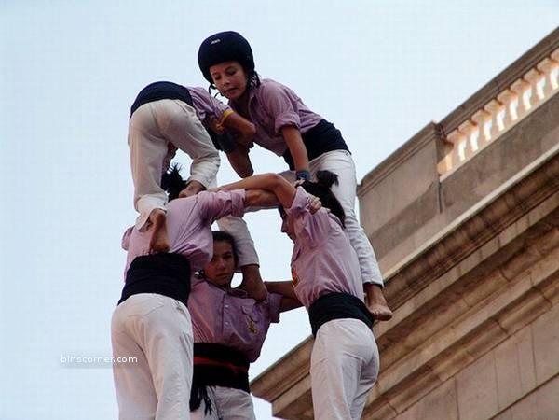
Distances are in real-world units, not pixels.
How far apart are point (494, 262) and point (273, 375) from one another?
2.57m

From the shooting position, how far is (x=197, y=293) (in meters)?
16.2

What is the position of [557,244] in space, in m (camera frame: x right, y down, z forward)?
(2.32, 0.28, 20.33)

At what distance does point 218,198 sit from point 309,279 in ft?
2.65

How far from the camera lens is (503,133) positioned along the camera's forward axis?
22.0 m

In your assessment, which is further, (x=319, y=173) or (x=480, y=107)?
(x=480, y=107)

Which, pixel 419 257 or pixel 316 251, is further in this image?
pixel 419 257

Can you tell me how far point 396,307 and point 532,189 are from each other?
5.63 ft

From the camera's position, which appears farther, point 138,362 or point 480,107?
point 480,107

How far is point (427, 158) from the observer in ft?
74.5

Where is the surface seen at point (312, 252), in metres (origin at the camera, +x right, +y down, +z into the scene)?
(0.21, 0.27, 15.65)

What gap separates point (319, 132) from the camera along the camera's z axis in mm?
16656

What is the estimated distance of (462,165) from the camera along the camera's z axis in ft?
72.9

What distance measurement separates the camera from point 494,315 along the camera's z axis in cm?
2061

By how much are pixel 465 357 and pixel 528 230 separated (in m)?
1.31

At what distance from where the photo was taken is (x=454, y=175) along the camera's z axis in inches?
878

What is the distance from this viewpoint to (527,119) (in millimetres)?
21797

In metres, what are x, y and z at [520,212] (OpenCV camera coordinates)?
(2.01, 0.02, 20.38)

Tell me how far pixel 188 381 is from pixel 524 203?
6.16m

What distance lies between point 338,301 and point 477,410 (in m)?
5.35

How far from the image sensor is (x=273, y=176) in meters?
15.6
